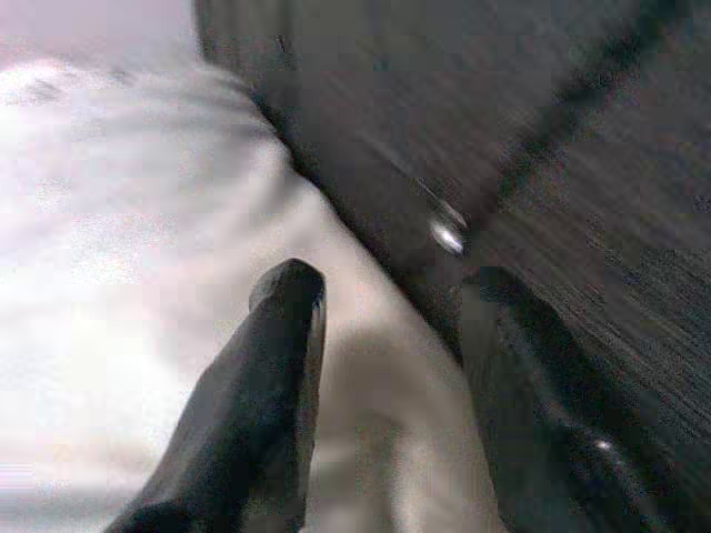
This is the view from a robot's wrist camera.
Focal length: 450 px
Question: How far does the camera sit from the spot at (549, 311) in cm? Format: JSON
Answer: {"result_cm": 8.3}

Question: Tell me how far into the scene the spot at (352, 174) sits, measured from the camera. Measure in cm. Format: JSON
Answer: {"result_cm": 23.2}

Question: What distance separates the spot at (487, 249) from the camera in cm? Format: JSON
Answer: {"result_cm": 15.1}

